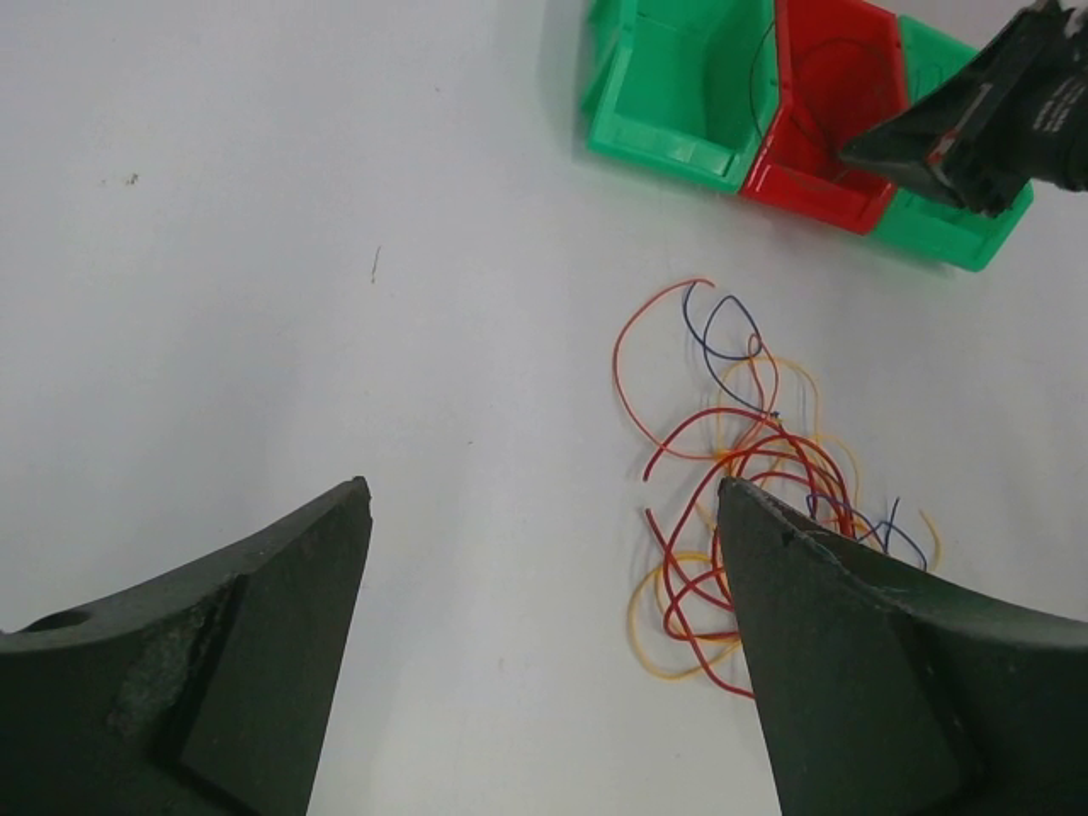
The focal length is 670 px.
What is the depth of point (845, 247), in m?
0.552
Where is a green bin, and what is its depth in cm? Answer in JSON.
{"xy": [682, 97], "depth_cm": 53.4}
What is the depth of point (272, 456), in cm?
35.5
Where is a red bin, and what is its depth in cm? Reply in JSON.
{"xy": [840, 50], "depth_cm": 55.4}
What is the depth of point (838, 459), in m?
0.485
